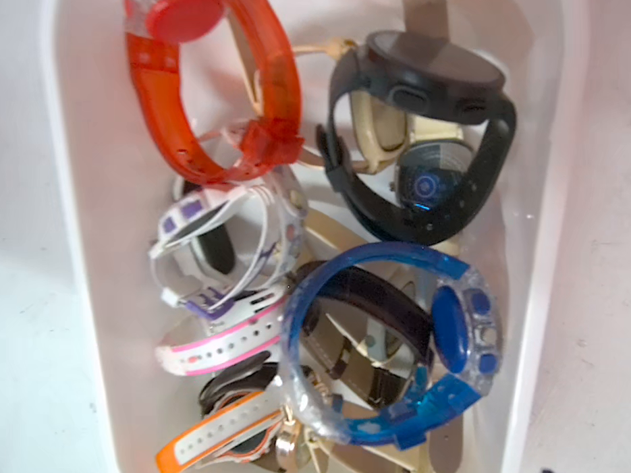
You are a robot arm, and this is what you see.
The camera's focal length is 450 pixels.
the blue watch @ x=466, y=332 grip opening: 7.9 centimeters
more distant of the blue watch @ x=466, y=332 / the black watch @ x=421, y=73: The blue watch
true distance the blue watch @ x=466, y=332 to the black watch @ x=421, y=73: 7.9 centimeters
